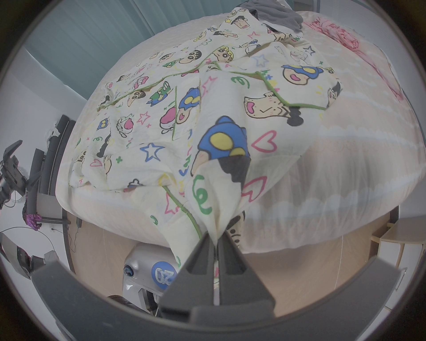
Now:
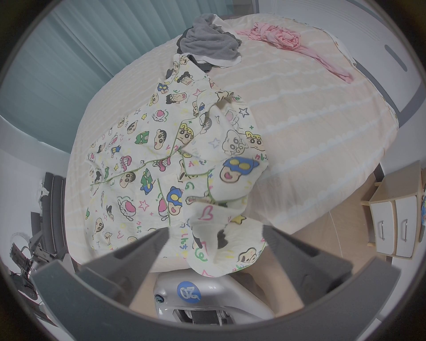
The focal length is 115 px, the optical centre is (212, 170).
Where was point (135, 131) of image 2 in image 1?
[168, 60]
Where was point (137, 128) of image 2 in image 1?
[171, 57]
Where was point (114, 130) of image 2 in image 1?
[144, 62]
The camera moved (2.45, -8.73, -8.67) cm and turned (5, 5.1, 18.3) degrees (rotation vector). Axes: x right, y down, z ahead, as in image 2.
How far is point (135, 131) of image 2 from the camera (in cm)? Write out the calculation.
Match in image 1: (168, 60)
Lens distortion: too large to triangulate
Depth: about 29.0 cm
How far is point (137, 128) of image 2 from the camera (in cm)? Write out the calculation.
Match in image 1: (171, 57)
Lens distortion: too large to triangulate
Depth: about 29.4 cm
